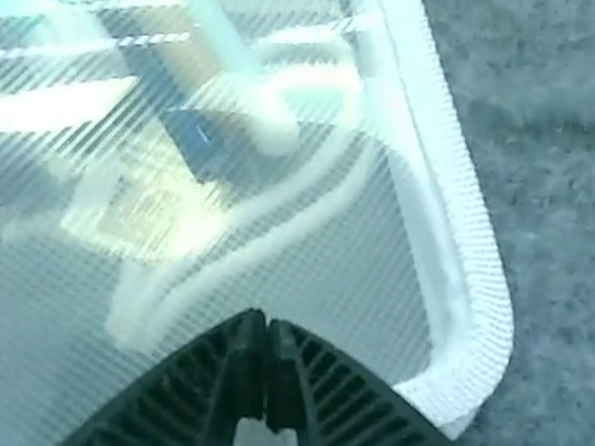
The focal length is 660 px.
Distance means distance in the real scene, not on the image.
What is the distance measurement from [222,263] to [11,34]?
76 millimetres

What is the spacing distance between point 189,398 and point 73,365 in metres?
0.044

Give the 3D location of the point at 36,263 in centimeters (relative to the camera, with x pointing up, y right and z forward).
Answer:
(-0.9, -5.5, 14.2)

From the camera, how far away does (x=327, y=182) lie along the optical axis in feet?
0.484

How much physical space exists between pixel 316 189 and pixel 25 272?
0.064 meters

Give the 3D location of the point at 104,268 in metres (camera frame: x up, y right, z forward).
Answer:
(-0.009, -0.041, 0.142)

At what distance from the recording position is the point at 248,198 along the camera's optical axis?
146mm

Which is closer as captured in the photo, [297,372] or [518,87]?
[297,372]

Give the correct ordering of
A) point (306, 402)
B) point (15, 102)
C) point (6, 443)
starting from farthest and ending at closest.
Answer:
point (15, 102) → point (6, 443) → point (306, 402)

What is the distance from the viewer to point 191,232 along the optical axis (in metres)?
0.144

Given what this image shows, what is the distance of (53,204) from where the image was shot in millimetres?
146

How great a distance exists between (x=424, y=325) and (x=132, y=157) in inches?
2.90

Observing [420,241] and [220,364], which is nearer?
[220,364]

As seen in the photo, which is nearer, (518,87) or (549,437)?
(549,437)

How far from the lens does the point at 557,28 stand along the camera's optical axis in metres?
0.167

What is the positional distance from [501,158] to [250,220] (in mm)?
63

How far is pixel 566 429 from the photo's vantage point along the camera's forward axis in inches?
5.63

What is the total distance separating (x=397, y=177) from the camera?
0.147 m

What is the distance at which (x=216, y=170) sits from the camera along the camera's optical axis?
0.148m

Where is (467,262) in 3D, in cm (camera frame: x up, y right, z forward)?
(-0.8, 3.5, 13.5)

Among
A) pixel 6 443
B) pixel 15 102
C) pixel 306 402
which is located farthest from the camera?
pixel 15 102

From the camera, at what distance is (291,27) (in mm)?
160
